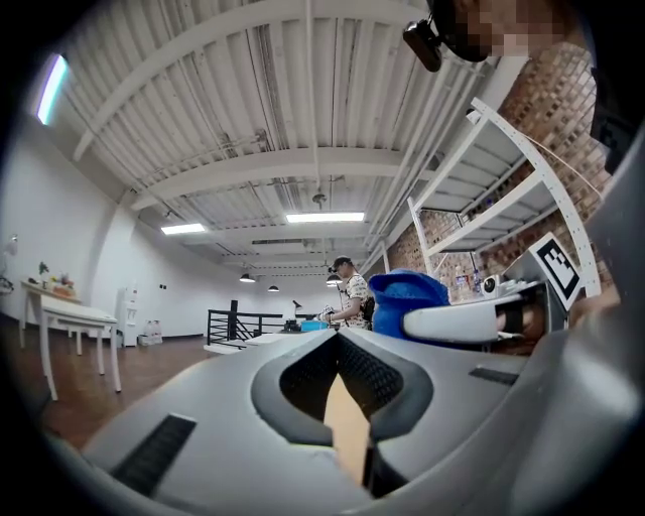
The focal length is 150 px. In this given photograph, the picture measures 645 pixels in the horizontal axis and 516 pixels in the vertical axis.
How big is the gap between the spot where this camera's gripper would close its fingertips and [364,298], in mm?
1420

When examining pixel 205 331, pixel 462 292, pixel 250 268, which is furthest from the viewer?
pixel 250 268

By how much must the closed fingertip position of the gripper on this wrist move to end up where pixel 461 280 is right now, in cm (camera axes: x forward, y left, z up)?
(70.7, -84.5, -11.8)

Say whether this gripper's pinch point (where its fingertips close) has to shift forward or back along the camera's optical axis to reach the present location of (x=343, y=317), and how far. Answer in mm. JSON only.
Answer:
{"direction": "forward", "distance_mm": 1270}

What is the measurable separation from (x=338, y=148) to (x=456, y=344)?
2.049 m

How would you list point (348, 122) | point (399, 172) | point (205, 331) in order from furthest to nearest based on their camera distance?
point (205, 331) → point (399, 172) → point (348, 122)

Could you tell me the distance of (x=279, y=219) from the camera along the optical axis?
300.8 cm

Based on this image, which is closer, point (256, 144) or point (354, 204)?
point (256, 144)

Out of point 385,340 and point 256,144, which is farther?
point 256,144

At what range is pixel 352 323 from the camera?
1.428 meters

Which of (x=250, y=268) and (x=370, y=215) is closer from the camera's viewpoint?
(x=370, y=215)

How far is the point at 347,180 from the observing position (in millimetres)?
2153

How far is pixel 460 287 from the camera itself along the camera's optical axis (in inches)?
32.12

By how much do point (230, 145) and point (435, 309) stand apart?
2.355m

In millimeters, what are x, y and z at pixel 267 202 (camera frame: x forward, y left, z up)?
(2522, 1138, 942)

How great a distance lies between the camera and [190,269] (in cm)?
303.2

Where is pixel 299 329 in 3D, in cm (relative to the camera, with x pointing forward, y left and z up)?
(207.8, 46.1, -109.5)

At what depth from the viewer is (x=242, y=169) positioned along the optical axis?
1.553 metres

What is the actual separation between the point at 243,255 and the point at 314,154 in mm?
3916

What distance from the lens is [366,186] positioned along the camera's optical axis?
2270mm

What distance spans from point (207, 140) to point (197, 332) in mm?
4137

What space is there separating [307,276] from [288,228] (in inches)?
71.82

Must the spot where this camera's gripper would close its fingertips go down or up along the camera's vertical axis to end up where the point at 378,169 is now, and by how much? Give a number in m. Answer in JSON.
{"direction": "up", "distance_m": 1.067}

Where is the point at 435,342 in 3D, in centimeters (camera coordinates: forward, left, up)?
(8.9, -7.6, -6.4)

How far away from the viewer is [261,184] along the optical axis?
2.134m

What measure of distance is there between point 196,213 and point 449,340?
377.8 cm

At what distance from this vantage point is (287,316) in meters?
2.094
